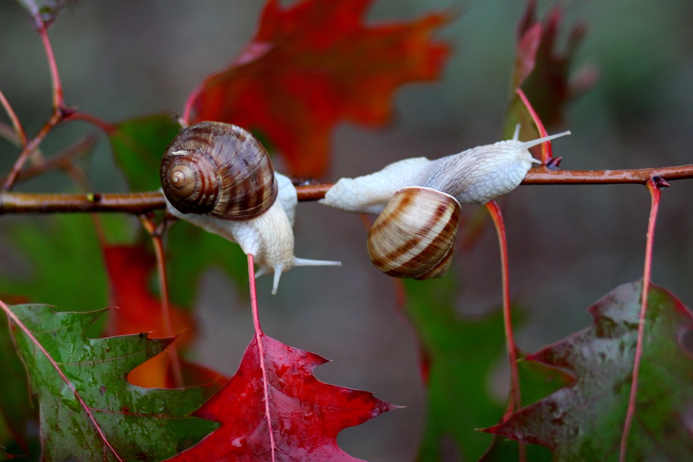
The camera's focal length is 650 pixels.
The depth of the brown striped snail shell at [219, 172] is 0.195 metres.
A gripper closing on the brown striped snail shell at [219, 172] needs an opening of about 0.036 metres.
